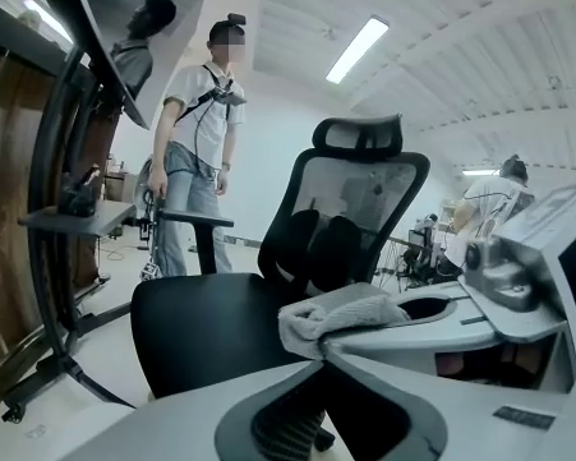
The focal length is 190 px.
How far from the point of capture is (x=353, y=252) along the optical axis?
1.709 ft

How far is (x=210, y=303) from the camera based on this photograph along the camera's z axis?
0.44 meters

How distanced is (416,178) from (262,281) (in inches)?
22.14

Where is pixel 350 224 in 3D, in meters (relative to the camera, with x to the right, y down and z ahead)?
(0.185, -0.022, 0.556)

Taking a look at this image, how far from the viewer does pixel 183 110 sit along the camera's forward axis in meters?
0.90

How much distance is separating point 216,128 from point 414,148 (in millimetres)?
3838

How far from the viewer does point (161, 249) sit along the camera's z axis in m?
1.01

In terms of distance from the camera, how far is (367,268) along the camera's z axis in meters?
0.48

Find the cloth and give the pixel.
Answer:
(337, 310)

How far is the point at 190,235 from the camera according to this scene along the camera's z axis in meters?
2.61

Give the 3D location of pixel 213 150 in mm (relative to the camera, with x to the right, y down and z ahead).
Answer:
(-433, -466, 1097)

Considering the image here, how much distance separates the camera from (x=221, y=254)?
1247 mm

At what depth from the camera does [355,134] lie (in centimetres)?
61.2

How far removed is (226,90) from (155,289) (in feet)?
3.46
